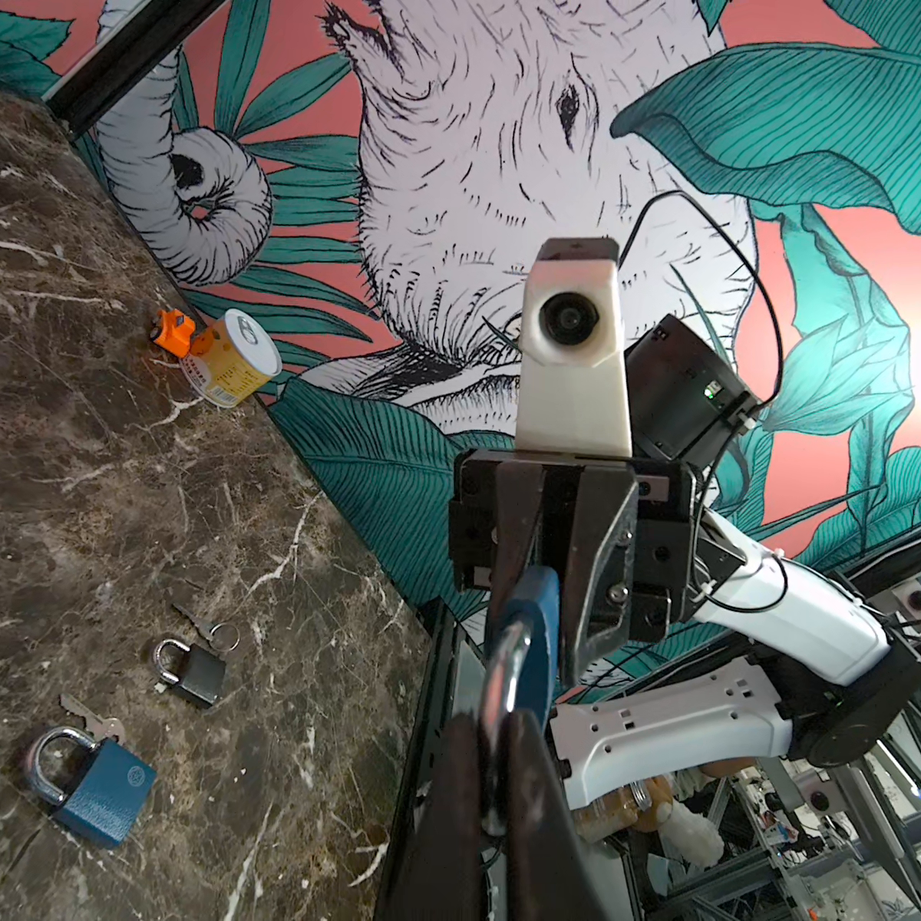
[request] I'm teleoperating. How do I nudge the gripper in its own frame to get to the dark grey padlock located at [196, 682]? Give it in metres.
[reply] left: 0.19 m, then down: 0.20 m, then forward: 0.18 m
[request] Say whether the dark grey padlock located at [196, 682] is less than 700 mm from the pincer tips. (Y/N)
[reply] Y
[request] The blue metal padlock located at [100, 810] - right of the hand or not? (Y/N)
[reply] N
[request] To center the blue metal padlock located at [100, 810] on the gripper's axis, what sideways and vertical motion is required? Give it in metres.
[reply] left: 0.20 m, then down: 0.18 m
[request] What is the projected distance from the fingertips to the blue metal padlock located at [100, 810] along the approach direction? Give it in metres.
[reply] 0.10 m
